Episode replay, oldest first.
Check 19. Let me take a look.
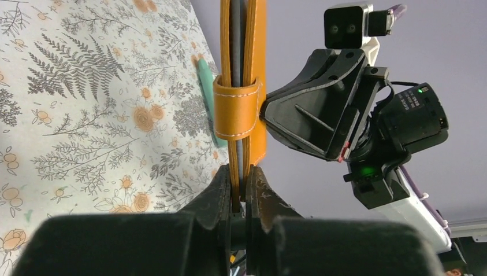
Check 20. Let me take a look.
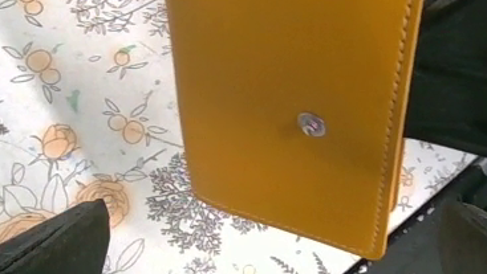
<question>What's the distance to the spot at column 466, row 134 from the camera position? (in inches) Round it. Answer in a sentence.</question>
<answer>The depth at the spot at column 466, row 134 is 6 in.</answer>
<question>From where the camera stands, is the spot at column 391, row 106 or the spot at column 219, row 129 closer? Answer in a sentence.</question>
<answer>In this photo, of the spot at column 391, row 106 and the spot at column 219, row 129, the one closer to the camera is the spot at column 391, row 106.</answer>
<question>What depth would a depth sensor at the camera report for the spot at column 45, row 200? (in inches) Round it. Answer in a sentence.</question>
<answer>The estimated depth of the spot at column 45, row 200 from the camera is 12 in.</answer>
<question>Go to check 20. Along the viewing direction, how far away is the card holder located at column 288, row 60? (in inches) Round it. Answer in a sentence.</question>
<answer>From the lens, the card holder located at column 288, row 60 is about 6 in away.</answer>
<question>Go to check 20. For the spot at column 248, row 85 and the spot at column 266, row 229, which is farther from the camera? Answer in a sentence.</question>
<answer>Comparing the spot at column 266, row 229 and the spot at column 248, row 85, the more distant object is the spot at column 266, row 229.</answer>
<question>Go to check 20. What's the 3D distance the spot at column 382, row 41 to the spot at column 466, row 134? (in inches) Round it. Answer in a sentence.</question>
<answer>The 3D distance between the spot at column 382, row 41 and the spot at column 466, row 134 comes to 2 in.</answer>
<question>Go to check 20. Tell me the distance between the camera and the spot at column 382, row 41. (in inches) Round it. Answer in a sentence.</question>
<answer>Looking through the camera, the spot at column 382, row 41 is about 5 in away.</answer>
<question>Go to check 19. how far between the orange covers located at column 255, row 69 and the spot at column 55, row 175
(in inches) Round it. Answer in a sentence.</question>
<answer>The spot at column 55, row 175 lies at a distance from the orange covers located at column 255, row 69 of about 11 in.</answer>
